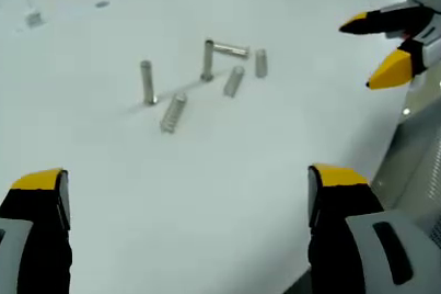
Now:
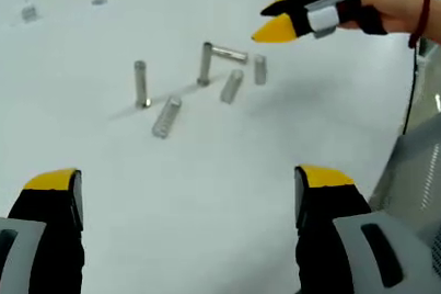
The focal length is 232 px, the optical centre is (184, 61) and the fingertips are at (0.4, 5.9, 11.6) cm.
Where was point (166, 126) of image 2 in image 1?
[173, 122]
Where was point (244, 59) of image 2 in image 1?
[245, 54]
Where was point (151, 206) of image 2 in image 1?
[161, 201]
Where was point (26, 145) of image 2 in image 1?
[36, 149]
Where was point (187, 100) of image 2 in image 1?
[192, 96]
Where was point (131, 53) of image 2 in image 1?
[135, 53]
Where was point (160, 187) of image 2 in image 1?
[169, 181]
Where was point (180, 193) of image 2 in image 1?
[188, 186]
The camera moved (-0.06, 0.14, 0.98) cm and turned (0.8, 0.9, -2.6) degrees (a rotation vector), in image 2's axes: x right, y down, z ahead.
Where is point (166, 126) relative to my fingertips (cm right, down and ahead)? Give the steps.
Match in image 1: (173, 122)
Lens distortion: small
Corrected for the turn = (173, 122) rotated by (-0.8, -0.9, 2.6) degrees = (166, 125)
Shift in y = 125 − 126 = -1 px, too small to triangulate
Depth by eye ≈ 23.6 cm
Right of the camera = (x − centre x) × depth / focal length = (166 − 184) × 23.6 / 232 = -1.8 cm
Down from the camera = (y − centre y) × depth / focal length = (126 − 61) × 23.6 / 232 = 6.6 cm
From the fingertips = (right, down, depth) − fingertips = (-1.8, 6.6, 23.6) − (0.4, 5.9, 11.6) = (-2.2, 0.7, 12.0) cm
If I closed now, would that point be between the fingertips? no
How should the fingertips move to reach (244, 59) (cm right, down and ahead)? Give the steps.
Match in image 1: (245, 54)
Lens distortion: small
Corrected for the turn = (245, 54) rotated by (-0.8, -0.9, 2.6) degrees = (241, 60)
Shift in x = 241 − 244 = -3 px, too small to triangulate
Depth by eye ≈ 33.8 cm
Right of the camera ≈ 9.0 cm
Down from the camera ≈ -0.3 cm
From the fingertips = (right, down, depth) − fingertips = (9.0, -0.3, 33.8) − (0.4, 5.9, 11.6) = (8.6, -6.2, 22.2) cm
If I closed now, would that point be between the fingertips? no
